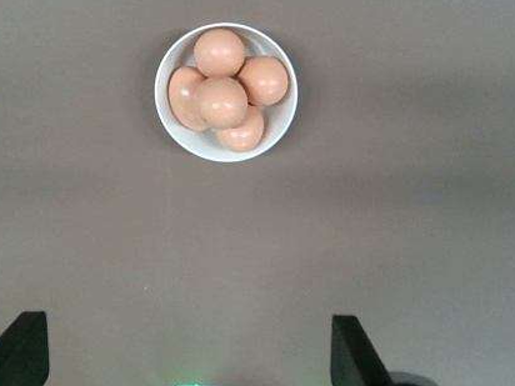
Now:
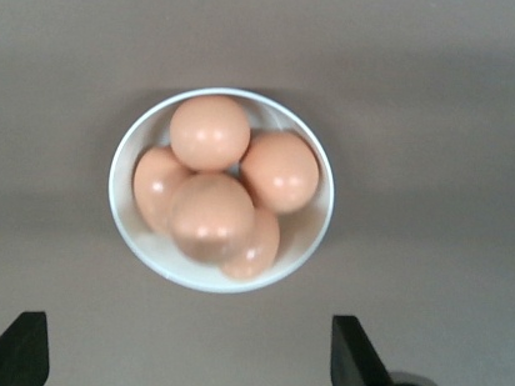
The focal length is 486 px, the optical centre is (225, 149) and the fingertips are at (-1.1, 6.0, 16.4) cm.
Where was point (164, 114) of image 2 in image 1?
[189, 43]
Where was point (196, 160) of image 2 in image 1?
[211, 68]
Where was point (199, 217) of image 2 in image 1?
[213, 98]
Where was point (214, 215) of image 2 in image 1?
[222, 96]
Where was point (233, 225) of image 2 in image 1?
[234, 102]
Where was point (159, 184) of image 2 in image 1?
[186, 90]
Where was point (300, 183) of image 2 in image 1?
[276, 83]
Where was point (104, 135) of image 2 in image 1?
[148, 59]
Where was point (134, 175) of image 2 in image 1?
[169, 85]
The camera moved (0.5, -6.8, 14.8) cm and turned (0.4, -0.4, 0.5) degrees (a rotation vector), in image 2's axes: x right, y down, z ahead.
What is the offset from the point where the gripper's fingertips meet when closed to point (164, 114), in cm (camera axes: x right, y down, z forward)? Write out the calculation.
In image 1: (189, 43)
Lens distortion: small
With the camera's turn undone = (189, 43) rotated by (-0.4, 0.4, -0.5) degrees = (192, 47)
Shift in y = 47 - 114 = -67 px
Pixels from centre = 47 - 149 = -102 px
Depth = (focal length × move down - pixels from centre × move ahead) / shift = (486 × (-6.8) - (-102) × 14.8) / (-67) = (-3304.8 - (-1509.6)) / (-67) = -1795.2 / (-67) = 26.8 cm
Right of the camera = (x - centre x) × depth / focal length = (164 - 225) × 26.8 / 486 = -3.4 cm
Down from the camera = (y - centre y) × depth / focal length = (114 - 149) × 26.8 / 486 = -1.9 cm
Offset = (right, down, depth) - fingertips = (-3.4, -1.9, 26.8) - (-1.1, 6.0, 16.4) = (-2.3, -7.9, 10.4) cm
Between the fingers? no
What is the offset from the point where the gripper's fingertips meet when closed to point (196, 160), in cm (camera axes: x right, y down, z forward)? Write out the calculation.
In image 1: (211, 68)
Lens distortion: small
With the camera's turn undone = (211, 68) rotated by (-0.4, 0.4, -0.5) degrees = (214, 72)
Shift in y = 72 - 160 = -88 px
Pixels from centre = 72 - 149 = -77 px
Depth = (focal length × move down - pixels from centre × move ahead) / shift = (486 × (-6.8) - (-77) × 14.8) / (-88) = (-3304.8 - (-1139.6)) / (-88) = -2165.2 / (-88) = 24.6 cm
Right of the camera = (x - centre x) × depth / focal length = (196 - 225) × 24.6 / 486 = -1.5 cm
Down from the camera = (y - centre y) × depth / focal length = (160 - 149) × 24.6 / 486 = 0.6 cm
Offset = (right, down, depth) - fingertips = (-1.5, 0.6, 24.6) - (-1.1, 6.0, 16.4) = (-0.4, -5.4, 8.2) cm
Between the fingers? no
